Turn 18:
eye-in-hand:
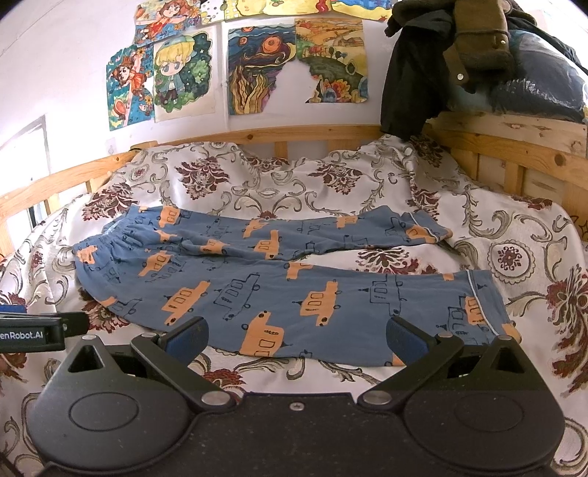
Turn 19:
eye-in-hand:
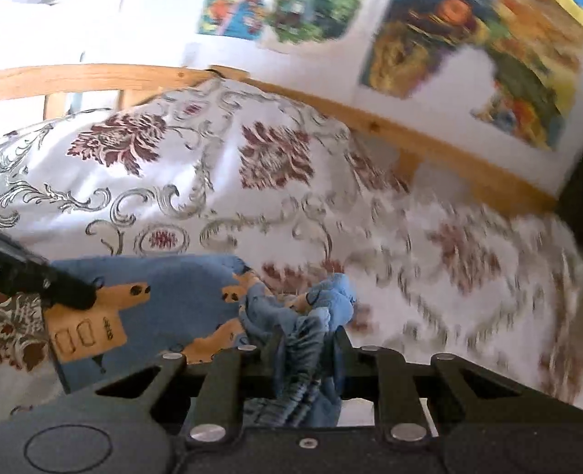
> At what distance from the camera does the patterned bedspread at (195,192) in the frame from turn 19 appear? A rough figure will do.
52 centimetres
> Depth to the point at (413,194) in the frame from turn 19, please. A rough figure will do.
69 centimetres
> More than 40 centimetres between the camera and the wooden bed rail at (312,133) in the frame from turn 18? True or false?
true
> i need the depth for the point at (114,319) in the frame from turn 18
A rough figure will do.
30 centimetres
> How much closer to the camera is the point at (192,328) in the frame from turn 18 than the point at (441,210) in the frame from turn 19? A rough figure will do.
49 centimetres
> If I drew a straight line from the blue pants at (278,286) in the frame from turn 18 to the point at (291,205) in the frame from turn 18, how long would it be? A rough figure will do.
33 centimetres
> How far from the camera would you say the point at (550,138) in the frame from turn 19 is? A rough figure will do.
64 centimetres
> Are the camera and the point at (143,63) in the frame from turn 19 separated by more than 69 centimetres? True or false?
true
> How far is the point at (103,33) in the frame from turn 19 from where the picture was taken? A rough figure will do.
109 centimetres
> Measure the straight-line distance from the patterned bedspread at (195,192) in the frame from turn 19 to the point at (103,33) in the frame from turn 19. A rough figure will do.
117 centimetres
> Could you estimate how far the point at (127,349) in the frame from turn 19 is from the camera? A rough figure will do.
19 centimetres
